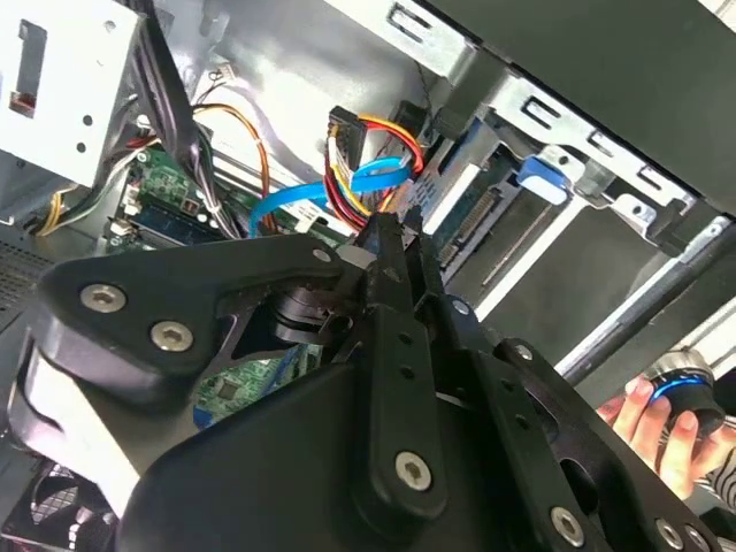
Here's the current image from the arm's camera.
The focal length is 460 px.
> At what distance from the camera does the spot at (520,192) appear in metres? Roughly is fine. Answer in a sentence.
It's 0.17 metres away.
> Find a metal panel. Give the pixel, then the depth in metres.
(58,81), 0.14 metres
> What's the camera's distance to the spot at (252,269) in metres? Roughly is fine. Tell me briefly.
0.09 metres from the camera.
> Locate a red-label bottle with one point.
I can't tell, because I don't see any red-label bottle.
